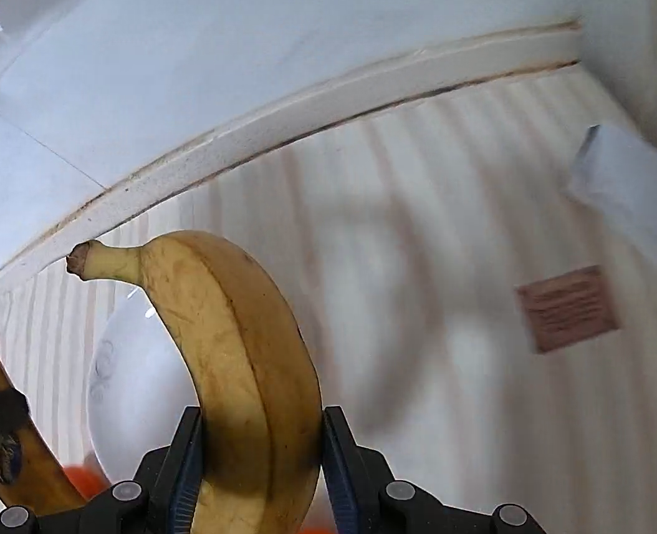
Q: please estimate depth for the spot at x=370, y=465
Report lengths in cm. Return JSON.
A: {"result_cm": 8.4}
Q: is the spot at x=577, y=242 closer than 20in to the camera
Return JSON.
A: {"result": true}
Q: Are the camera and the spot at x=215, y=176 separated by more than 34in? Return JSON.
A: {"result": false}
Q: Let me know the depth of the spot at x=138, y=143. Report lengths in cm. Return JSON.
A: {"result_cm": 34.0}
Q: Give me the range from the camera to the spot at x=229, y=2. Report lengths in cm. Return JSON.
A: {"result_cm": 24.2}
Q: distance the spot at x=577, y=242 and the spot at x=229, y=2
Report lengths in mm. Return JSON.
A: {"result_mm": 317}
